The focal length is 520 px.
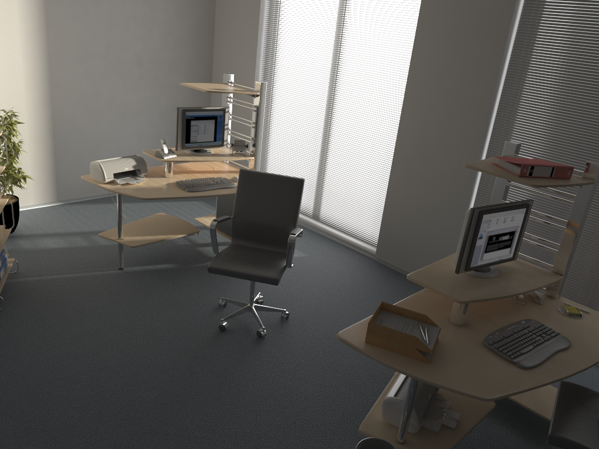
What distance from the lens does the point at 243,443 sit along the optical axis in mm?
2745

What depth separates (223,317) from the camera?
385cm

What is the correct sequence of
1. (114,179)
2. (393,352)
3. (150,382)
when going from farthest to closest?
(114,179), (150,382), (393,352)

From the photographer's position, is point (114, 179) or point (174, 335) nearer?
point (174, 335)

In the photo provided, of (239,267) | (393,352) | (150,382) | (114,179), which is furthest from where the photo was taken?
(114,179)

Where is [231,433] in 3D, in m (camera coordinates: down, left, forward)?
(1.13, 0.37, 2.80)

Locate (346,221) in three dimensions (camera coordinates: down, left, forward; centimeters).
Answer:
(-3, -48, 539)

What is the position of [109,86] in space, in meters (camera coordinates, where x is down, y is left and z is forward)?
(-1.47, 2.03, 5.53)

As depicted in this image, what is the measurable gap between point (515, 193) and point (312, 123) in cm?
235

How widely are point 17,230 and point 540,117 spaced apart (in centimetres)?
460

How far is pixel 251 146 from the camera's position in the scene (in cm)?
480

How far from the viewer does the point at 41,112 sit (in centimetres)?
513

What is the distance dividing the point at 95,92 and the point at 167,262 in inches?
85.4

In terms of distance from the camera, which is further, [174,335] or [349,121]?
[349,121]

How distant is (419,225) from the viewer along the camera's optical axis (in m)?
4.68

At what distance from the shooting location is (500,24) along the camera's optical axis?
3.86 metres

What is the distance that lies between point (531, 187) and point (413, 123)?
1.13m

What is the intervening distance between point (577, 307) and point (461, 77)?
6.70 ft

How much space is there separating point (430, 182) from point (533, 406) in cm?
206

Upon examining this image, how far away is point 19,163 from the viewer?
515 cm

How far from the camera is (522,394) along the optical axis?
125 inches

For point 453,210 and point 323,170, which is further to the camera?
point 323,170

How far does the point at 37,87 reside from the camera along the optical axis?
16.5 ft
